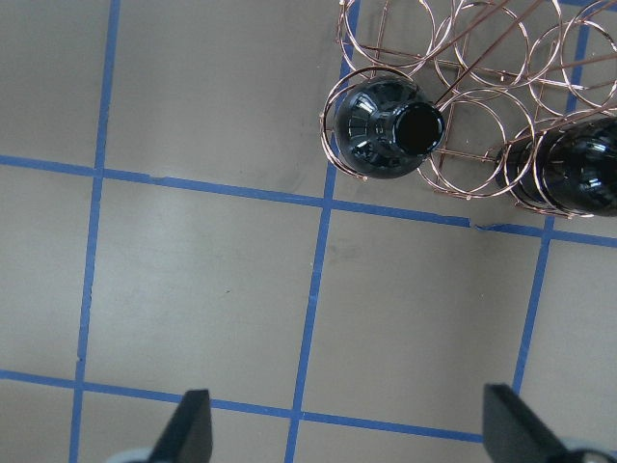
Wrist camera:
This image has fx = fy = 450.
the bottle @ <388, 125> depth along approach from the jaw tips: 8 cm.
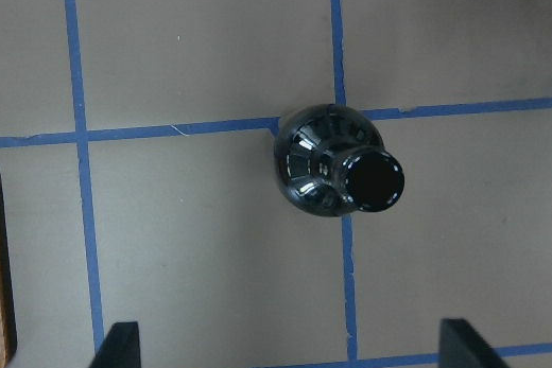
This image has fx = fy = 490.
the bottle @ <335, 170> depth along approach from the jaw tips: 7 cm.
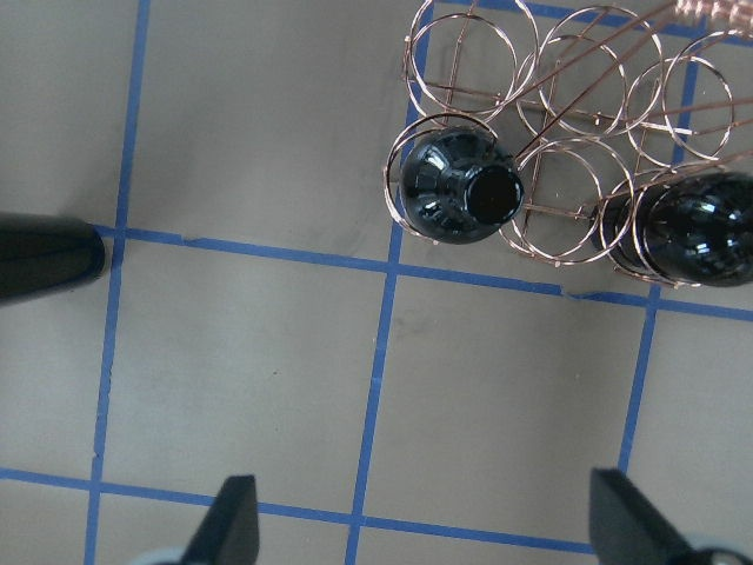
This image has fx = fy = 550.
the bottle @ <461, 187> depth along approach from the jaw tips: 9 cm.
